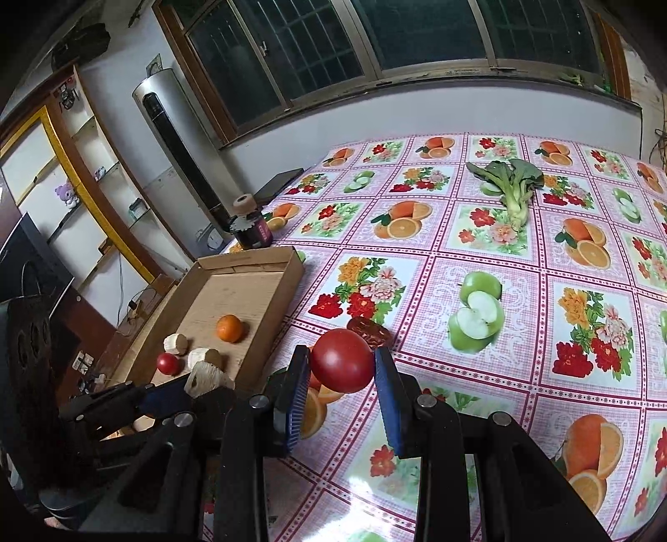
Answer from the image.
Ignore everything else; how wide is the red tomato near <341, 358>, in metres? Roughly 0.031 metres.
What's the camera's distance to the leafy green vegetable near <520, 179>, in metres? Depth: 0.275 metres.
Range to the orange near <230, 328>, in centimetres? Around 26.7 centimetres.
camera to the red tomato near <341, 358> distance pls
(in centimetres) I'd estimate 11.1 centimetres.
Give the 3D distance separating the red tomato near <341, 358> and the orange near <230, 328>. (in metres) Close to 0.198 metres.
